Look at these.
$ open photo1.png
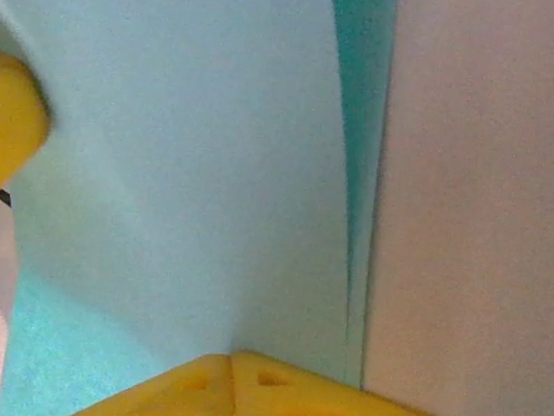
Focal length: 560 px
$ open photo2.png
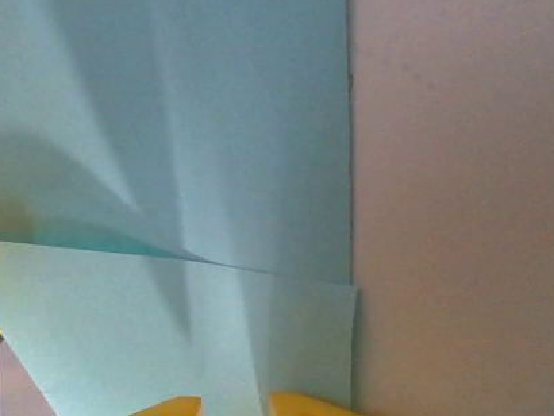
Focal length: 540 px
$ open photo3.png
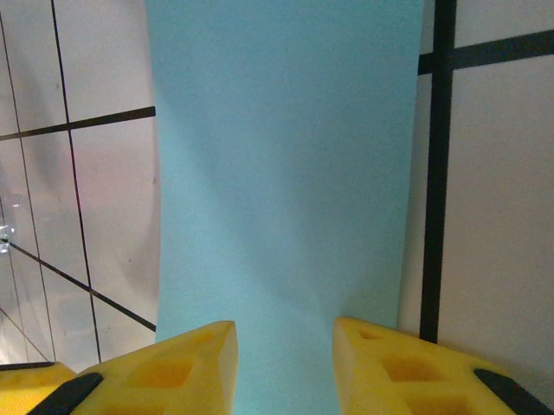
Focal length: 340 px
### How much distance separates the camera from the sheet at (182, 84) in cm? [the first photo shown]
7.7 cm

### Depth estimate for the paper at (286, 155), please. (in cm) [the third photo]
9.7 cm

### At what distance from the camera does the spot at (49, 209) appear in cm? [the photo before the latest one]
13.0 cm

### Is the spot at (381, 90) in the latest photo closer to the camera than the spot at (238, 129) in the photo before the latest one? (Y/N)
Y

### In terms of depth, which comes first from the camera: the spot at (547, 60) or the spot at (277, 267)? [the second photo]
The spot at (547, 60)

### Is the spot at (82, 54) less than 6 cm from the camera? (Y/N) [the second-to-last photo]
N

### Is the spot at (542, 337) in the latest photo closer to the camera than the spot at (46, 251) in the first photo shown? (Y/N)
Y

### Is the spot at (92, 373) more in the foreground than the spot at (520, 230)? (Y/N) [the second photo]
N

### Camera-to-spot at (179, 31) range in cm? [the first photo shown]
7.3 cm

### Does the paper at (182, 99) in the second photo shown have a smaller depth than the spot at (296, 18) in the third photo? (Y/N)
N

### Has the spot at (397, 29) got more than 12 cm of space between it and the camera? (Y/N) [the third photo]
N

